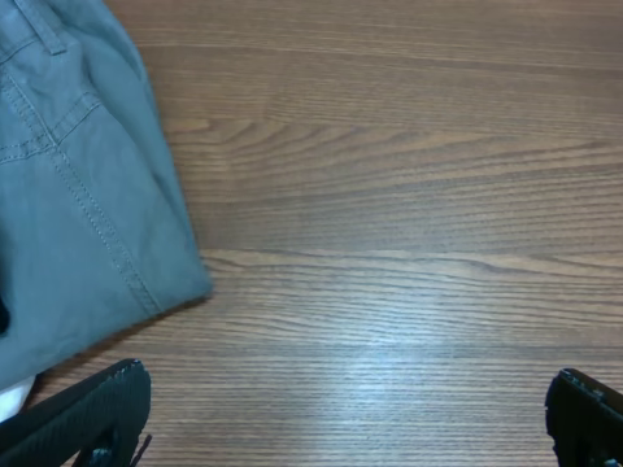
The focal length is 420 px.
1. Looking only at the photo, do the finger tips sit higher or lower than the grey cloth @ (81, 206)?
lower
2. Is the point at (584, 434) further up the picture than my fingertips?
no
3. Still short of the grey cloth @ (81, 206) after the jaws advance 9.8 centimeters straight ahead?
yes
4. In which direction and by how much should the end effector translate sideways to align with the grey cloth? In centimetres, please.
16.4 to the left
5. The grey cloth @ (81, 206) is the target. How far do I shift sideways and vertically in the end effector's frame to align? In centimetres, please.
16.4 to the left, 2.4 down
